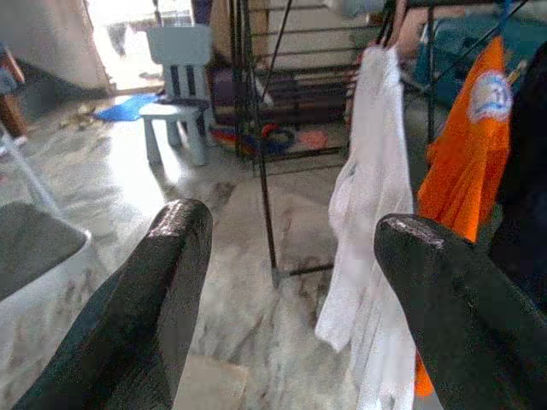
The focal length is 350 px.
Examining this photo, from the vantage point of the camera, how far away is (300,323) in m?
1.005

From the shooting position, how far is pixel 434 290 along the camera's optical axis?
75mm

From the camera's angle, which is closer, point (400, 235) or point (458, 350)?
point (458, 350)

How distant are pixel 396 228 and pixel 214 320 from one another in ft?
3.316

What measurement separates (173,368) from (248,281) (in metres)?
1.096

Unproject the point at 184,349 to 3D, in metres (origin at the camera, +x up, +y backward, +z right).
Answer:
(-0.031, -0.075, -0.020)

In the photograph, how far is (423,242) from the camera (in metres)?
0.078

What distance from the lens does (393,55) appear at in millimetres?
443

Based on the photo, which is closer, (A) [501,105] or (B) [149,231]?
(B) [149,231]

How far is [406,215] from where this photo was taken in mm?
95

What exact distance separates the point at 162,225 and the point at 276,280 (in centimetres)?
106.4

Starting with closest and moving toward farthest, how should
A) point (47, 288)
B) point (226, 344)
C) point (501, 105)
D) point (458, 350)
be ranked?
point (458, 350), point (501, 105), point (47, 288), point (226, 344)

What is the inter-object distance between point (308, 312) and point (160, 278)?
1024 millimetres

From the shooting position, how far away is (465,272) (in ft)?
0.220

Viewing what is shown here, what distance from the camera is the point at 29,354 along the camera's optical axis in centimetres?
95.9

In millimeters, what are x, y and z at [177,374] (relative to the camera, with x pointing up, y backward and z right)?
(-35, -72, -21)

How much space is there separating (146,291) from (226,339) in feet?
3.234

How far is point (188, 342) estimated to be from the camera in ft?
0.258

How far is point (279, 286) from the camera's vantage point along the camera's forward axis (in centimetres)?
111.7

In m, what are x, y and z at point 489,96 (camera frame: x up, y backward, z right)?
(0.138, -0.437, 0.265)

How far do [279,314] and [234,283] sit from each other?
0.623 feet

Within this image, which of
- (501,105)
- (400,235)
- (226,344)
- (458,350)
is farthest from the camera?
(226,344)

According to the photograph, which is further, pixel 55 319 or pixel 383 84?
pixel 55 319
